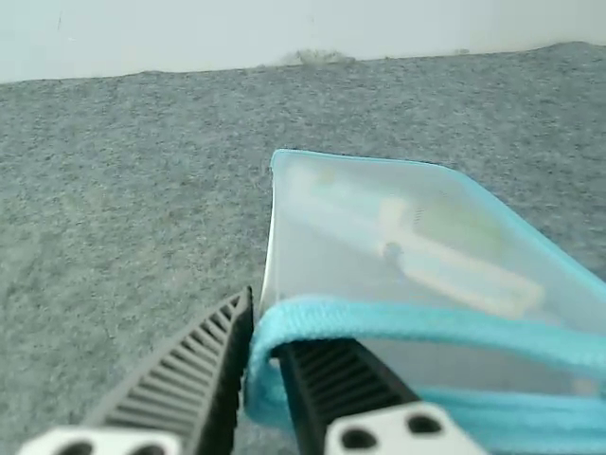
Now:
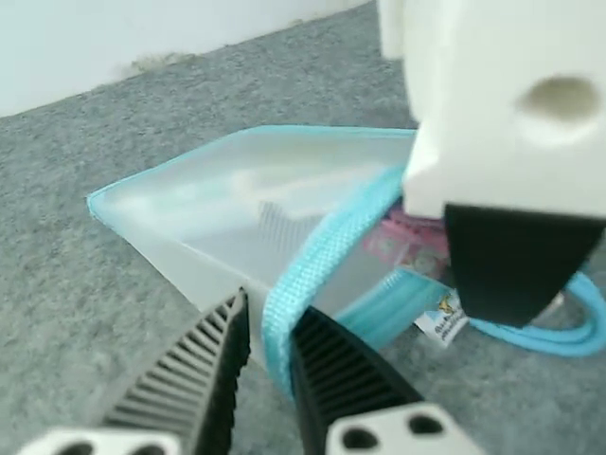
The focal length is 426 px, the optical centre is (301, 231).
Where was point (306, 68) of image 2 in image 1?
[465, 101]
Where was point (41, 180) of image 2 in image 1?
[195, 139]
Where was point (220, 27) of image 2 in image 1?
[385, 40]
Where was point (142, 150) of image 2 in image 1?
[292, 136]
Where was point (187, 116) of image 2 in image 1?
[339, 116]
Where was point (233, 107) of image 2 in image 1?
[385, 120]
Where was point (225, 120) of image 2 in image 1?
[375, 130]
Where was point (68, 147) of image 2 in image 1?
[223, 115]
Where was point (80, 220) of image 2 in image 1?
[223, 186]
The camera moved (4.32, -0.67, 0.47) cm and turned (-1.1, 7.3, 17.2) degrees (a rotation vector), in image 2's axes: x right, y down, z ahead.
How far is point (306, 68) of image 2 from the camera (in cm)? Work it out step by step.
Same point in image 1: (465, 101)
Lens distortion: small
With the camera's turn undone = (465, 101) rotated by (1.1, -7.3, -17.2) degrees = (362, 63)
Parallax in x = 362 - 306 = 56 px
Pixels from centre = 362 - 301 = 61 px
Depth = (focal length * move right - pixels from centre * move ahead) / parallax = (426 * 4.32 - 61 * 0.47) / 56 = (1840.32 - 28.67) / 56 = 1811.65 / 56 = 32.4 cm
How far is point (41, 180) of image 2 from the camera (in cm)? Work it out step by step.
Same point in image 1: (195, 139)
Lens distortion: small
With the camera's turn undone = (195, 139) rotated by (1.1, -7.3, -17.2) degrees = (110, 172)
Parallax in x = 110 - 41 = 69 px
Pixels from centre = 110 - 301 = -191 px
Depth = (focal length * move right - pixels from centre * move ahead) / parallax = (426 * 4.32 - (-191) * 0.47) / 69 = (1840.32 - (-89.77)) / 69 = 1930.09 / 69 = 28.0 cm
